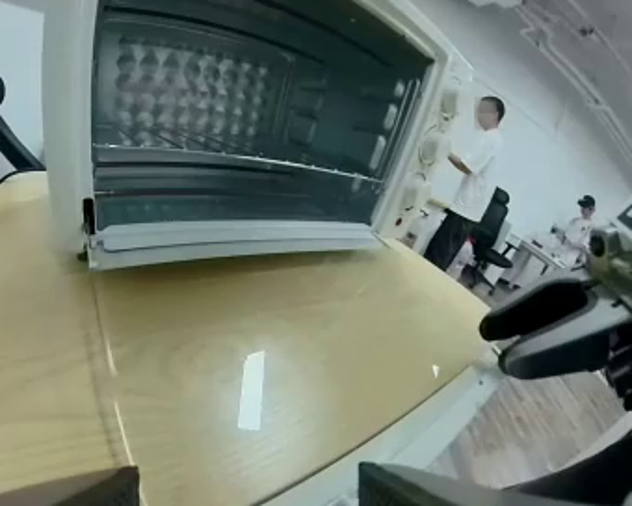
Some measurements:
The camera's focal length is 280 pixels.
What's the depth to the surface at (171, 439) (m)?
0.094 m
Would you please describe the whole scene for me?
A toaster oven with a white frame sits on a light wood-coloured tabletop, with a wire rack visible inside it. Dark gripper fingers appear at the right and along the bottom edge. In the background, one person stands near a black office chair and another person in a dark cap is by a desk.
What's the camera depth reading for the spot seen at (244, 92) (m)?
0.429 m
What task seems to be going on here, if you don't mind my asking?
A robot seems to be working at a toaster oven, though the exact step isn't clear from this photo.
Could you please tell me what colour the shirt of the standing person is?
The standing person's shirt is white.
